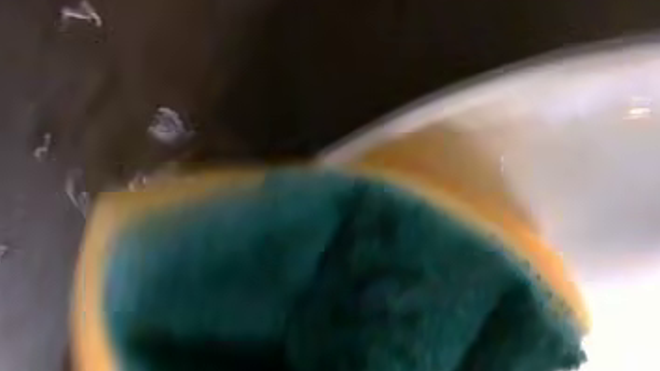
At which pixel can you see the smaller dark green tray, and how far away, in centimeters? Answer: There isn't a smaller dark green tray in this view.
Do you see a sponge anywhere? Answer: Yes.
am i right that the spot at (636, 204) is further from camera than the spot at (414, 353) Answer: Yes.
